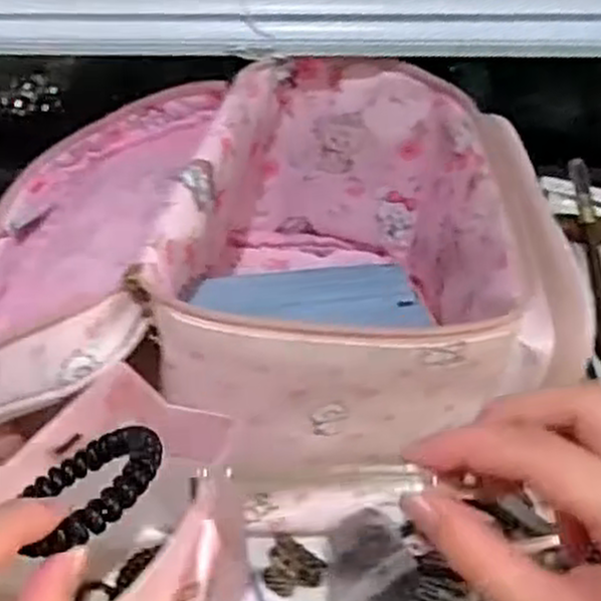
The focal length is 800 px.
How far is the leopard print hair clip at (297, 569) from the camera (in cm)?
37.6
